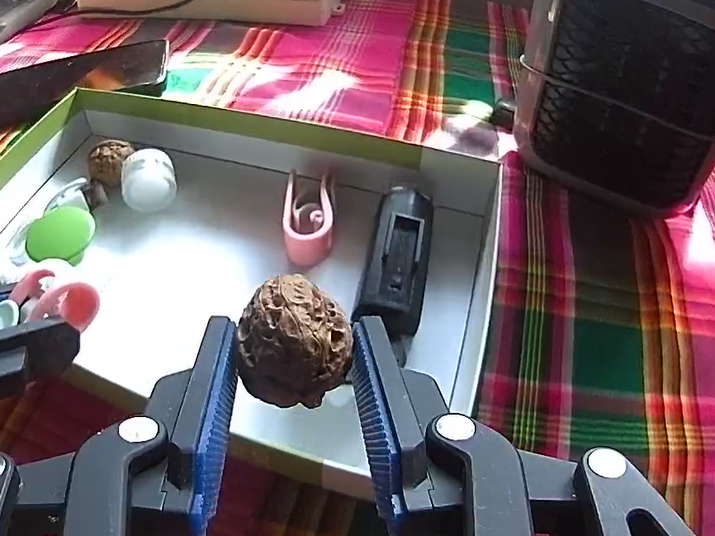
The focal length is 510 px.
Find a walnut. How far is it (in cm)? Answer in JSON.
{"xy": [295, 337], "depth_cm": 10.2}
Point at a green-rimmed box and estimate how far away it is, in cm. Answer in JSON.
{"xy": [167, 270], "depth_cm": 22.4}
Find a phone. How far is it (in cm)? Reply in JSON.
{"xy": [15, 98], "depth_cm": 32.9}
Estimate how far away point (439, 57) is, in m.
0.361
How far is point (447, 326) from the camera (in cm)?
19.5
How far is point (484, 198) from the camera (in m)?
0.227
